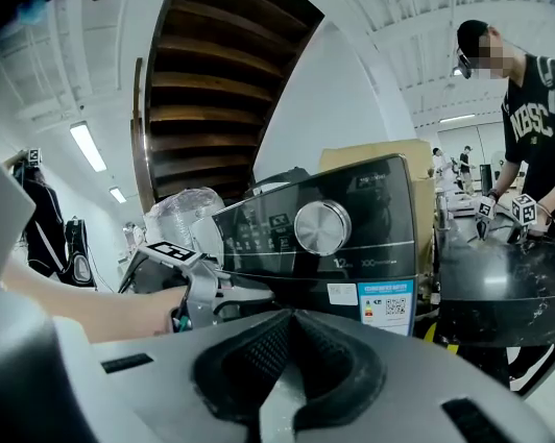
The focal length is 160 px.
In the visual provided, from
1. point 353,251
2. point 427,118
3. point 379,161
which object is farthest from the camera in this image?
point 427,118

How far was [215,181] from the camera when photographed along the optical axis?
190.6 cm

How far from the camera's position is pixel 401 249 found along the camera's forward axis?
13.5cm

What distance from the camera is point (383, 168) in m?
0.134

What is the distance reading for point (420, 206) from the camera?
1.542 feet

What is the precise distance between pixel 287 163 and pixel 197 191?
103.0 cm

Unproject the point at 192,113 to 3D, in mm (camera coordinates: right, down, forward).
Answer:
(-738, -922, 1146)

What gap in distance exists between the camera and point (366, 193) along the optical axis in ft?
0.486

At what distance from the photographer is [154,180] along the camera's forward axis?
1353mm

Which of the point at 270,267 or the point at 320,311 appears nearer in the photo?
the point at 320,311

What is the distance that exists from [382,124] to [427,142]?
663mm

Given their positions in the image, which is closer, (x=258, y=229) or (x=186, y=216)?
(x=258, y=229)

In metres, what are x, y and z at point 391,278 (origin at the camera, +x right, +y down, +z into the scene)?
(0.129, 0.065, 0.144)

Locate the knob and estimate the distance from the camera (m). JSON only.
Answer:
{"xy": [321, 228], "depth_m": 0.168}

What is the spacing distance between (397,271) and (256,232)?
8.07 inches

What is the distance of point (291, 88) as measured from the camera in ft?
4.343

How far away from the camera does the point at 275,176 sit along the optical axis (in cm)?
124.8

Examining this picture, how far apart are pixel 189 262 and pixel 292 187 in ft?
0.500
